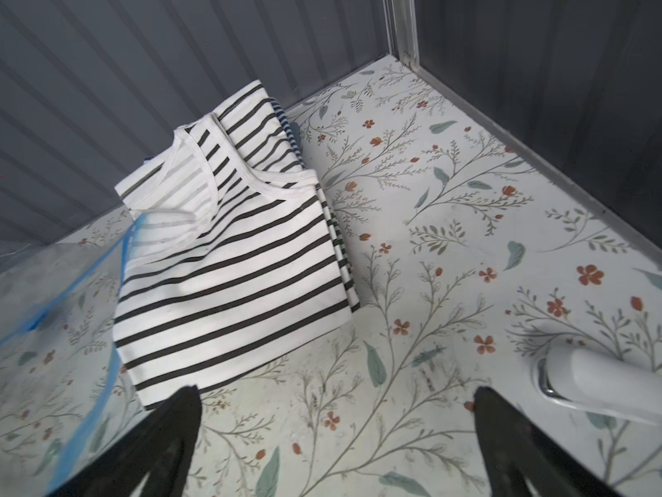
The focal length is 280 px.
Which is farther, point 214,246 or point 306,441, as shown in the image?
point 214,246

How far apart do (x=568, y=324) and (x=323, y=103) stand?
414 millimetres

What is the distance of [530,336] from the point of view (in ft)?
0.657

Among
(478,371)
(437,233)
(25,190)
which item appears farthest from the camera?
(25,190)

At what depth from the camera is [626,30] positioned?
18.9 cm

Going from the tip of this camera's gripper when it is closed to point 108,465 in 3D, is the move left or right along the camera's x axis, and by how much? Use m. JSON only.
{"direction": "left", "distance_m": 0.052}

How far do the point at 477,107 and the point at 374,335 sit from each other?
1.075ft

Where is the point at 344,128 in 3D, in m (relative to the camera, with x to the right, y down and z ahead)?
(0.019, -0.163, 0.400)

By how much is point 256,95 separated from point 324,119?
138mm

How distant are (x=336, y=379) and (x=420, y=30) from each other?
0.491m

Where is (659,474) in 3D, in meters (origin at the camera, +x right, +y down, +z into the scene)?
(0.180, 0.115, 0.149)

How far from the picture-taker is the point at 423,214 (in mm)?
283

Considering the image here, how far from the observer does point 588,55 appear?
21.9 cm

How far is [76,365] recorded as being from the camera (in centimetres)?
34.2

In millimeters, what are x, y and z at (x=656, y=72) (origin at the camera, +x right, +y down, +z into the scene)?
(225, -113, 183)

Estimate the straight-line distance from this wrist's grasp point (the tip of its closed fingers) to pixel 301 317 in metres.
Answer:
0.138

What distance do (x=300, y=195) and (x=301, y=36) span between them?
0.321m

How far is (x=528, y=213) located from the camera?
0.245 meters

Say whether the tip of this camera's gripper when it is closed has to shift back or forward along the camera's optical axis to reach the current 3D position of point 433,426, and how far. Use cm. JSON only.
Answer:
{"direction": "forward", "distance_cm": 9.8}

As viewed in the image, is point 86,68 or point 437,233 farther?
point 86,68

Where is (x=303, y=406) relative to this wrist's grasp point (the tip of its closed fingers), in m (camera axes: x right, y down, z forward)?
(-0.026, 0.072, 0.137)

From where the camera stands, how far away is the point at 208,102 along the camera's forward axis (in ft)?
1.534

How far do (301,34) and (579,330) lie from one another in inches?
19.56

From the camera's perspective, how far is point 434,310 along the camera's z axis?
9.16 inches

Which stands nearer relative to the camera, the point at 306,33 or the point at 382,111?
the point at 382,111

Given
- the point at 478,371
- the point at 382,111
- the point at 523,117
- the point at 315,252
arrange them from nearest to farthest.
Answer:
the point at 478,371, the point at 315,252, the point at 523,117, the point at 382,111

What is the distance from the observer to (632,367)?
14.8 cm
